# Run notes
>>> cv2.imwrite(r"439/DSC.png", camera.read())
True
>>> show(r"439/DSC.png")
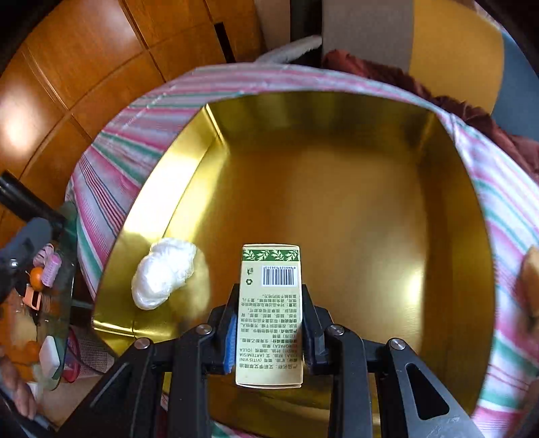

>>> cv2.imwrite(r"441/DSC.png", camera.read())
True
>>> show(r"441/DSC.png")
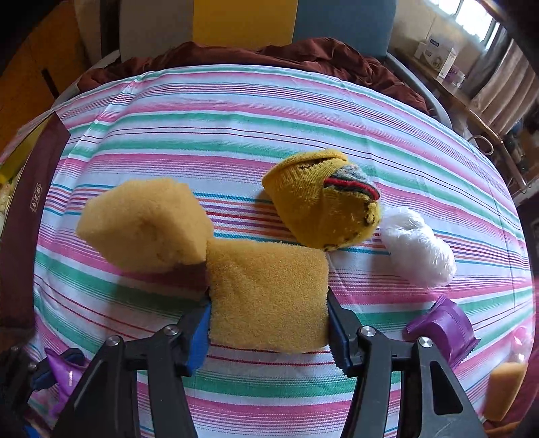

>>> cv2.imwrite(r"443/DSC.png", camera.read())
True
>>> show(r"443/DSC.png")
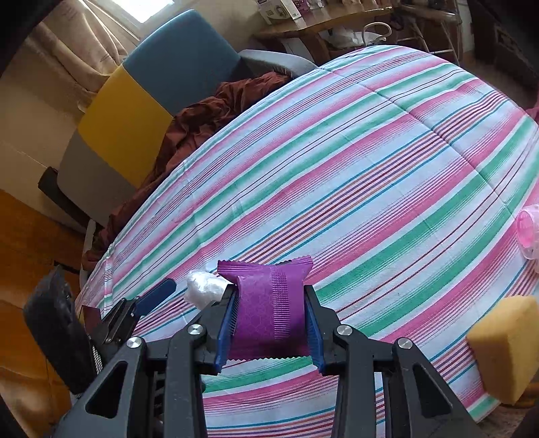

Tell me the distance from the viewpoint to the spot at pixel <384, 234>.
162 mm

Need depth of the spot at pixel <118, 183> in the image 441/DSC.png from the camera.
145 mm

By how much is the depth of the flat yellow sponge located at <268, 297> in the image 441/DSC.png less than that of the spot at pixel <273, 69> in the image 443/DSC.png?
348 mm

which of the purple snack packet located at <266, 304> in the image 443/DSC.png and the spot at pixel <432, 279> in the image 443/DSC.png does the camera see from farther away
the spot at pixel <432, 279> in the image 443/DSC.png

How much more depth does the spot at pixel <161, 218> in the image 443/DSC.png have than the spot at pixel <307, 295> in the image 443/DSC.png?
244 mm

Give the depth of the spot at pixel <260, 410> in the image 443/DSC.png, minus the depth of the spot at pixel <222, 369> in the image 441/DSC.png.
42 mm

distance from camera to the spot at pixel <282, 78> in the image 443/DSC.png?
407 mm

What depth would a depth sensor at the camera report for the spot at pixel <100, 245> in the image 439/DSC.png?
212 mm

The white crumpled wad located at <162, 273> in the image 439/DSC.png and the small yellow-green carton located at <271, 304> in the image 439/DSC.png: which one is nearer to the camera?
the small yellow-green carton

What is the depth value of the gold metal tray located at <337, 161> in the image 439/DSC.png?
190 mm

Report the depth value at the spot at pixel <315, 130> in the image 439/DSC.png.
218 mm

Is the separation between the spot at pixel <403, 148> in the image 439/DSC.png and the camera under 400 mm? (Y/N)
Y

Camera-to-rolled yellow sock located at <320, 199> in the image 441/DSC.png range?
115 mm

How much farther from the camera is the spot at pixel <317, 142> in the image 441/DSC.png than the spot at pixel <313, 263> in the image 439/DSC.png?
32 mm

